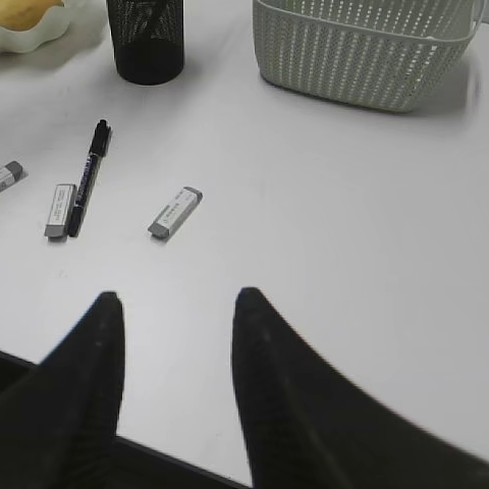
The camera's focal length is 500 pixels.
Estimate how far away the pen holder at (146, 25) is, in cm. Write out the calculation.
True span ≈ 7.1 cm
Edge pixels: (113, 43), (182, 41)
Apparent span = √((182 - 113)² + (43 - 41)²) = 69 px
Distance from the camera = focal length × true span / apparent span = 500 × 7.1 / 69 = 51.4 cm
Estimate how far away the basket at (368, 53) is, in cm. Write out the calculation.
True span ≈ 18.3 cm
Edge pixels: (256, 56), (460, 56)
Apparent span = 460 - 256 = 204 px
Distance from the camera = focal length × true span / apparent span = 500 × 18.3 / 204 = 44.9 cm
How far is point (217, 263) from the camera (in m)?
0.391
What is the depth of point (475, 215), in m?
0.412
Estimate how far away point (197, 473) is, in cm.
30.9
